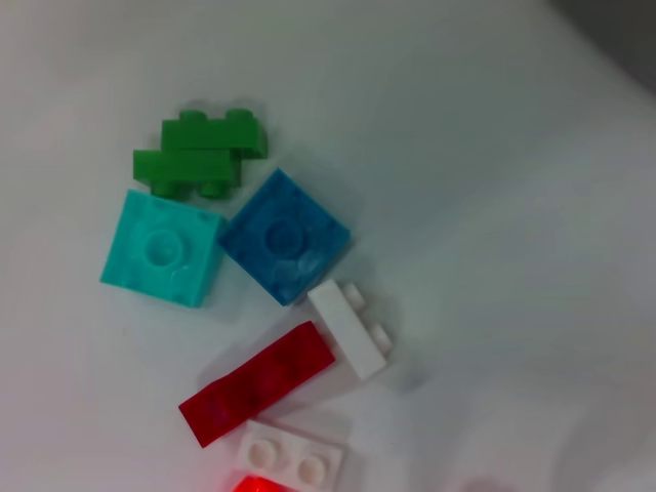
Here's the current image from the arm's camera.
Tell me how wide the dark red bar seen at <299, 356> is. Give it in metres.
0.014 m
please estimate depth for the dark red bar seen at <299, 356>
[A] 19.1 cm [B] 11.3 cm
A
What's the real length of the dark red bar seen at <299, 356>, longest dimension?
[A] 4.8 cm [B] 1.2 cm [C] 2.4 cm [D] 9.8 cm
A
